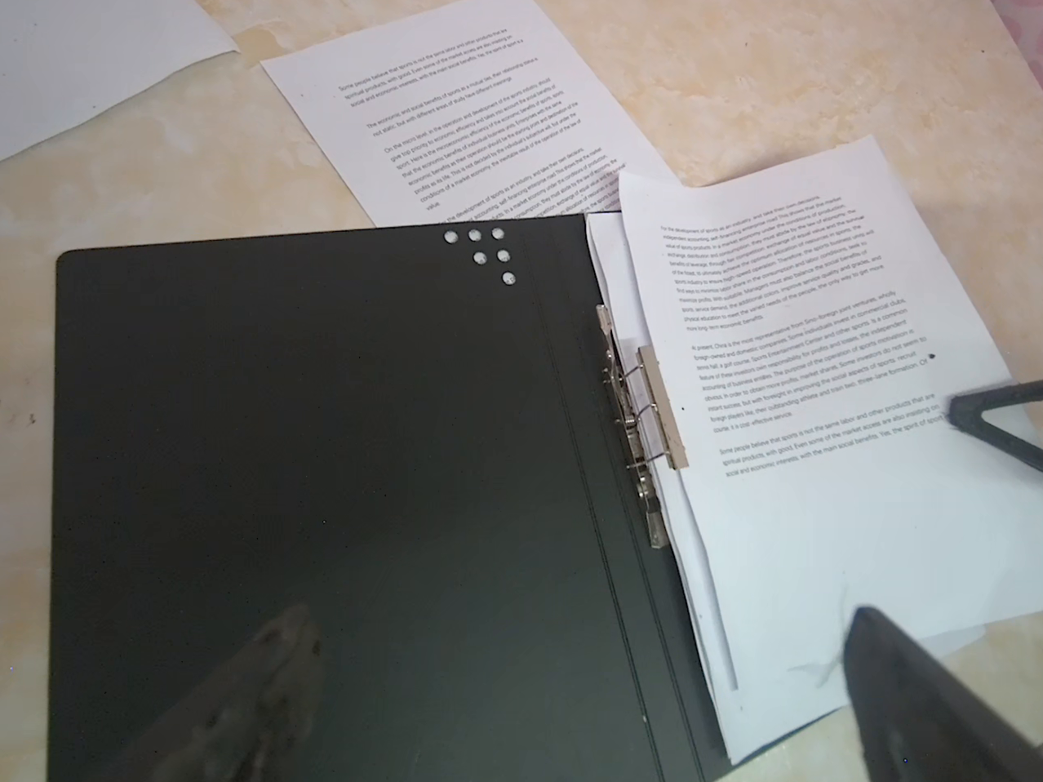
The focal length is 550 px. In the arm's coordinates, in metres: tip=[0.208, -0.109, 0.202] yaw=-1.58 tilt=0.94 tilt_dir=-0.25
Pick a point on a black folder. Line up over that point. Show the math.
Black folder: pixel (339, 433)
Going straight down, the gripper lands at: (444, 618)
Error right in the picture ≈ -0.060 m
Error up in the picture ≈ 0.078 m
Picture right, in the arm's axes = (cos(yaw), sin(yaw)) = (cos(-1.58), sin(-1.58)) = (-0.009, -1.000)
Picture up, in the arm's axes = (-sin(yaw), cos(yaw)) = (1.000, -0.009)
Move = error right × picture right + error up × picture up = -0.060 × (-0.009, -1.000) + 0.078 × (1.000, -0.009) = (0.079, 0.059) m
Target = tip + move = (0.208, -0.109) + (0.079, 0.059) = (0.287, -0.050) m
Length of the move = √(0.079² + 0.059²) = 0.099 m
Already lined up (within 0.02 m)? 0.099 ≥ 0.02, so no
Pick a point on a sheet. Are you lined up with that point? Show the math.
Sheet: pixel (459, 113)
Going straight down, the gripper lands at: (444, 618)
Error right in the picture ≈ -0.019 m (measured parallel to the ground, though from here the point appears right of the landing spot)
Error up in the picture ≈ 0.288 m
Picture right, in the arm's axes = (cos(yaw), sin(yaw)) = (cos(-1.58), sin(-1.58)) = (-0.009, -1.000)
Picture up, in the arm's axes = (-sin(yaw), cos(yaw)) = (1.000, -0.009)
Move = error right × picture right + error up × picture up = -0.019 × (-0.009, -1.000) + 0.288 × (1.000, -0.009) = (0.288, 0.016) m
Target = tip + move = (0.208, -0.109) + (0.288, 0.016) = (0.496, -0.093) m
Length of the move = √(0.288² + 0.016²) = 0.288 m
Lined up (within 0.02 m)? 0.288 ≥ 0.02, so no
